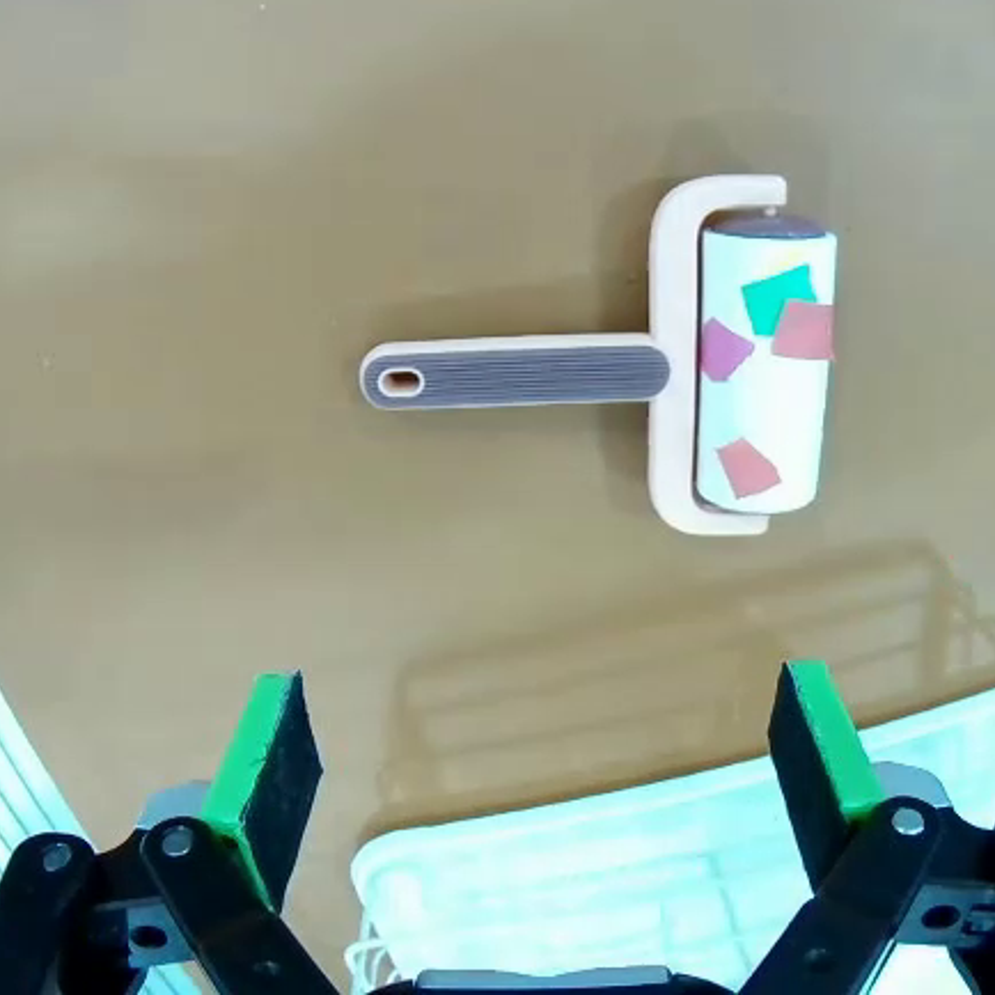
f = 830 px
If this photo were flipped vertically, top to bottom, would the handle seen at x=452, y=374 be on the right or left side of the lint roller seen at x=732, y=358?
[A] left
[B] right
A
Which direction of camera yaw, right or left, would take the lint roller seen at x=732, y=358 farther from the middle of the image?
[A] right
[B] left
B
